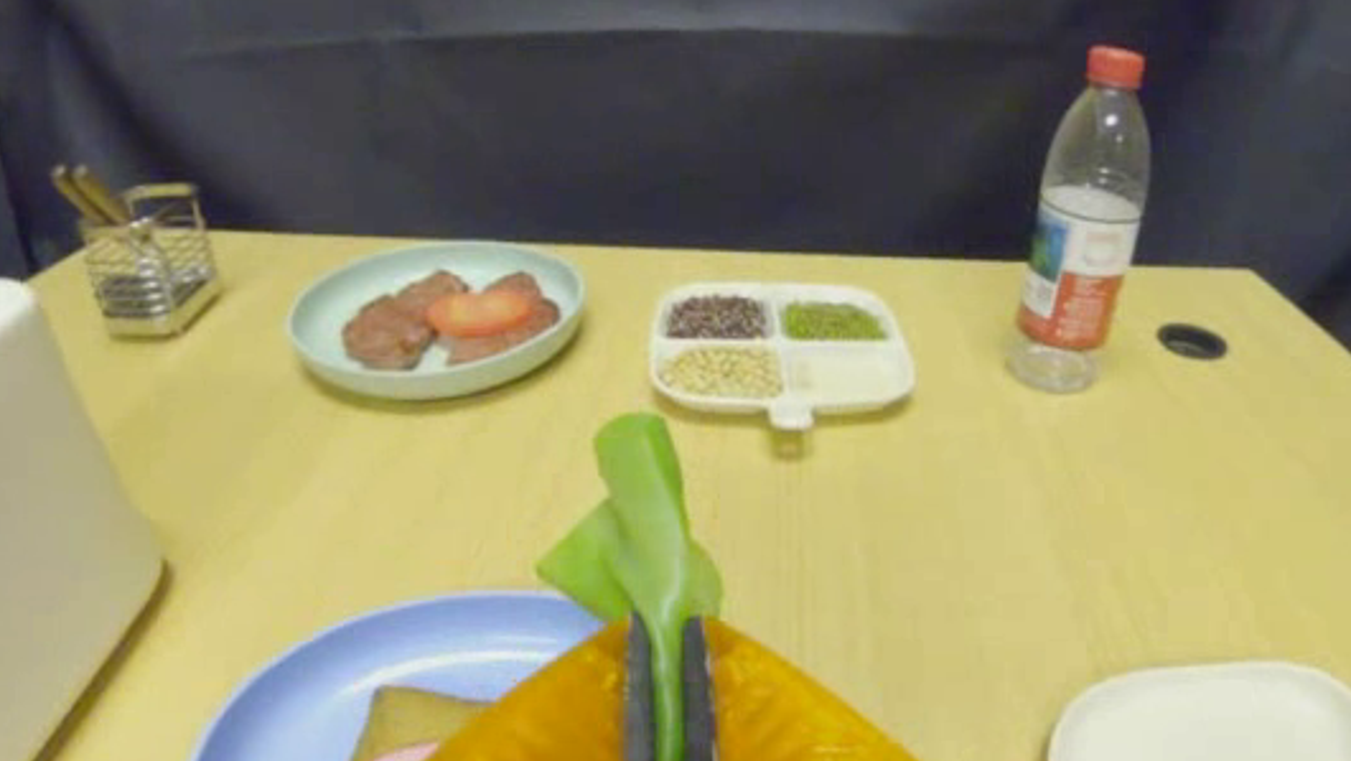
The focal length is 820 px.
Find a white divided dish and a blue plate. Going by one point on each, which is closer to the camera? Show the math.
White divided dish: pixel (782, 349), depth: about 51.3 cm
Blue plate: pixel (298, 713), depth: about 22.4 cm
Comparison: 22.4 < 51.3
Closer to the camera: blue plate
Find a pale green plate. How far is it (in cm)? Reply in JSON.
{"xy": [438, 319], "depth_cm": 52.7}
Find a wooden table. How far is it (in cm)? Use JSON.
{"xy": [1087, 535], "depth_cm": 35.2}
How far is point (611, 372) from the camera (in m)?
0.51
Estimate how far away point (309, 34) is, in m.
0.75
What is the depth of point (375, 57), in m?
0.76
